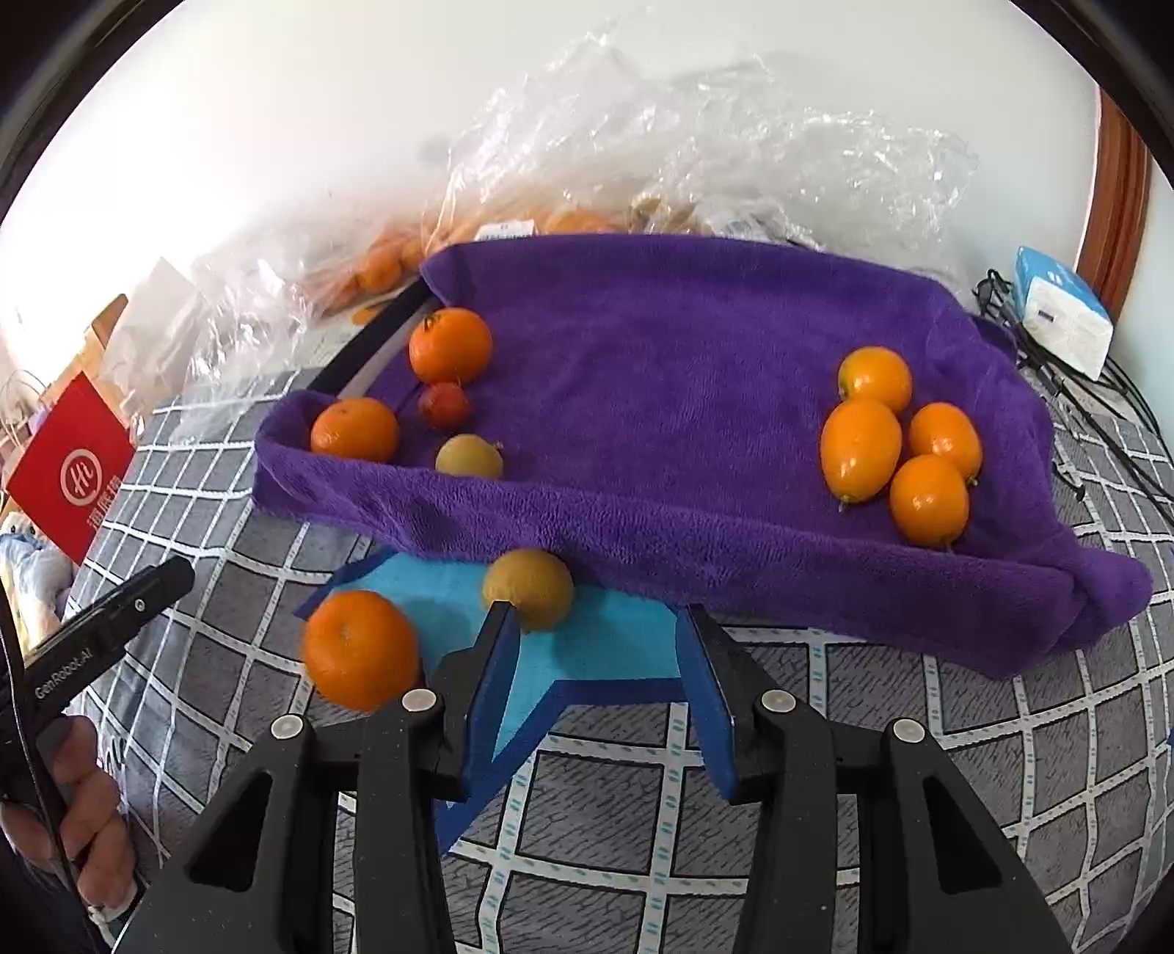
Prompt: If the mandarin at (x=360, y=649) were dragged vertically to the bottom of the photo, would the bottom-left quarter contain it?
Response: yes

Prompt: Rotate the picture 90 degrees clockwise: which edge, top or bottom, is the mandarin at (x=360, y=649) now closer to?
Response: top

